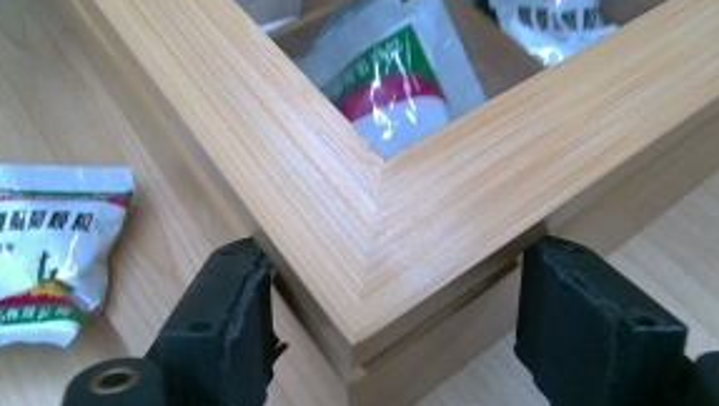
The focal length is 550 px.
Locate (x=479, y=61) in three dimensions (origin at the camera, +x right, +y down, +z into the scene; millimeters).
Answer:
(31, -37, 145)

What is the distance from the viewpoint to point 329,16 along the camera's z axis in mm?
139

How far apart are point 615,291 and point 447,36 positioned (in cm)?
9.2

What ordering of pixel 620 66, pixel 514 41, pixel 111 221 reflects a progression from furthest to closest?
pixel 111 221 → pixel 514 41 → pixel 620 66

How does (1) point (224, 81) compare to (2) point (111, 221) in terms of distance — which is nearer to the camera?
(1) point (224, 81)

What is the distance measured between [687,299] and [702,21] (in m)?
0.11

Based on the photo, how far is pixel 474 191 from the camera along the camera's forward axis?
0.08 m

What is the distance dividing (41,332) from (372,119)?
0.366 ft

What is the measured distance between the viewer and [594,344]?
73mm

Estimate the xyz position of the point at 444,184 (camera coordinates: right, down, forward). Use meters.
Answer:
(0.013, -0.003, 0.084)

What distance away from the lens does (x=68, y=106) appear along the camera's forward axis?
0.23 metres

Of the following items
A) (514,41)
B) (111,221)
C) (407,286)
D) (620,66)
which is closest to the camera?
(407,286)

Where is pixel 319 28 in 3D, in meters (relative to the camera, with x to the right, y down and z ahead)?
(-0.010, -0.043, 0.138)

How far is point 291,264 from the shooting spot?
7.6 cm

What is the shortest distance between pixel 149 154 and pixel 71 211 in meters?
0.04

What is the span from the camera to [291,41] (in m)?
0.14

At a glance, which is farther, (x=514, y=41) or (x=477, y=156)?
(x=514, y=41)

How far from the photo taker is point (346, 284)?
0.07 m

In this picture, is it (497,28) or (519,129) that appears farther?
(497,28)

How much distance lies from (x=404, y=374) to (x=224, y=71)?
64mm

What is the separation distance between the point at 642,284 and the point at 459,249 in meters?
0.14

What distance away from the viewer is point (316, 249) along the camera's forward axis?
78 millimetres

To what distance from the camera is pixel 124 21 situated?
103 mm
